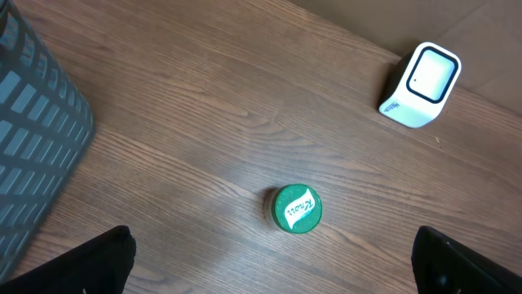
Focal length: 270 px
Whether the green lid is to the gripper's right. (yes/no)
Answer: Yes.
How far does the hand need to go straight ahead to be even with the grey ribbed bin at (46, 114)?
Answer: Approx. 175mm.
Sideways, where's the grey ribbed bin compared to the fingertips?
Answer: Around 212mm to the left.
